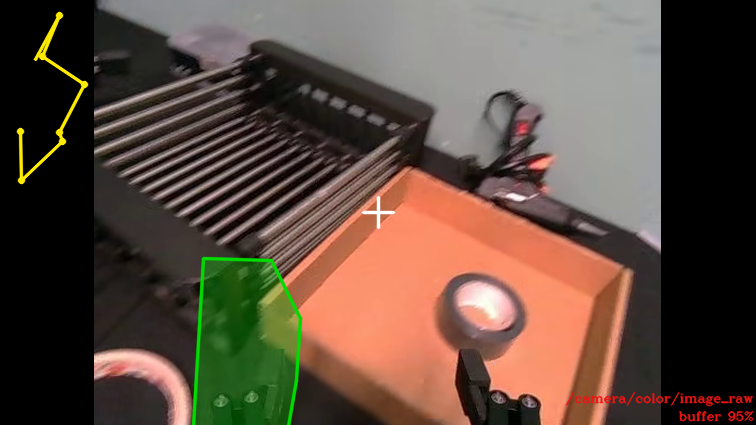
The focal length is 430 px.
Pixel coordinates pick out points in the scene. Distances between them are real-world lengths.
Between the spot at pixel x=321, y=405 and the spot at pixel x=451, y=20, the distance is 37.2 cm.
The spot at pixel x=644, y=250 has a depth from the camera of 42.1 cm.
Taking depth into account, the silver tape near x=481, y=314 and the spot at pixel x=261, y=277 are 16.7 cm apart.
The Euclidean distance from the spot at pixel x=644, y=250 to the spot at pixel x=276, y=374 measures 39.5 cm.
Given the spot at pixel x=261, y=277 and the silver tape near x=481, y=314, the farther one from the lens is the silver tape near x=481, y=314.
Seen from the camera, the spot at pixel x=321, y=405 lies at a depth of 25.6 cm.
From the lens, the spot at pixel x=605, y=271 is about 34.4 cm away.
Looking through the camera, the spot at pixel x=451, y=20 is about 43.5 cm away.
